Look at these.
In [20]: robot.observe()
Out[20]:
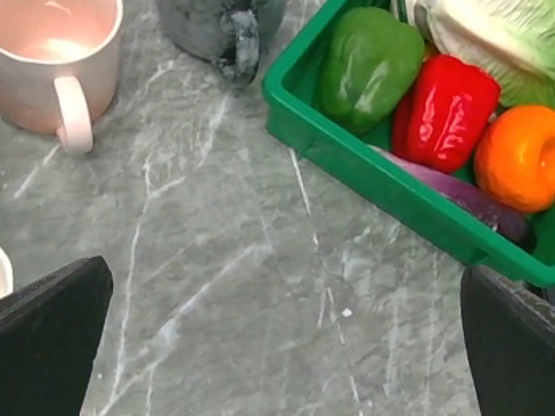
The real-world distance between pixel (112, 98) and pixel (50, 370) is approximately 34 centimetres.
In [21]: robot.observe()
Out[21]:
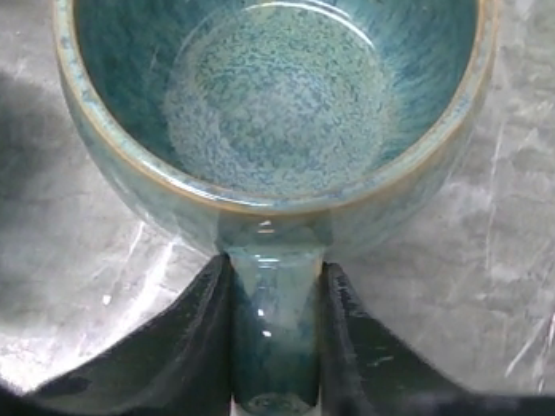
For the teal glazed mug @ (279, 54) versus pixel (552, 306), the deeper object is pixel (552, 306).
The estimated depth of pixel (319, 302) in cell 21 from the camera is 13 centimetres.
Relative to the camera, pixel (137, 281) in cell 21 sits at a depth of 21 centimetres.
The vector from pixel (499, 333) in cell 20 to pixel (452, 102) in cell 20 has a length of 35 centimetres.
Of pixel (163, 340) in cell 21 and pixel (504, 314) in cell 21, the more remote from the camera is pixel (504, 314) in cell 21.
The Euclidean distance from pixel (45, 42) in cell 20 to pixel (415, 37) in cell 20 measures 26 centimetres.
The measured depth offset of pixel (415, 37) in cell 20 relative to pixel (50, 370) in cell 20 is 33 centimetres.
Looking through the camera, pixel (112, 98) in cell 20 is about 44 centimetres away.
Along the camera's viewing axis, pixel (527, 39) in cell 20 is 45 centimetres out.
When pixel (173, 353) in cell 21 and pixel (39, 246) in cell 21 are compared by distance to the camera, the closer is pixel (173, 353) in cell 21.
